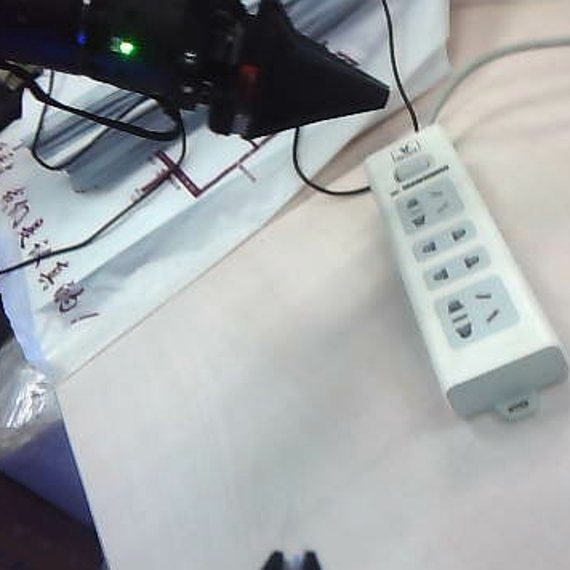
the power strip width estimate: 2 in
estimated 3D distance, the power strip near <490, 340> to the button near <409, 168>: 6 in
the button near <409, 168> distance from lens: 17 in
